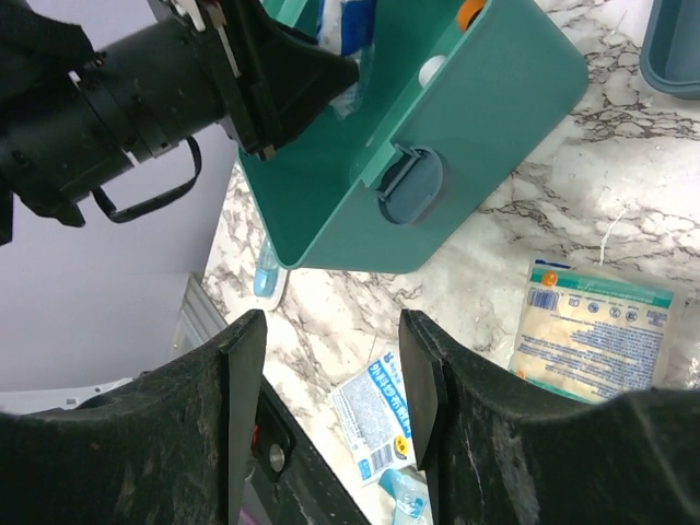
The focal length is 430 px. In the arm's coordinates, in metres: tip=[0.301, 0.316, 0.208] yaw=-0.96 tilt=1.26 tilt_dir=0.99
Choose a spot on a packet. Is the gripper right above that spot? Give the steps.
Packet: pixel (596, 327)
Where the gripper would land: (549, 329)
Gap right in the image ≈ 0.027 m
Gap up in the image ≈ 0.000 m
Image right, in the arm's axes = (cos(yaw), sin(yaw)) = (cos(-0.96), sin(-0.96)) = (0.574, -0.819)
Image up, in the arm's axes = (-sin(yaw), cos(yaw)) = (0.819, 0.574)
Move = gap right × image right + gap up × image up = 0.027 × (0.574, -0.819) + 0.000 × (0.819, 0.574) = (0.015, -0.022) m
New position = tip + move = (0.301, 0.316) + (0.015, -0.022) = (0.316, 0.294) m
Distance to move = √(0.015² + (-0.022)²) = 0.027 m
Lined up (within 0.02 m)? 0.027 ≥ 0.02, so no
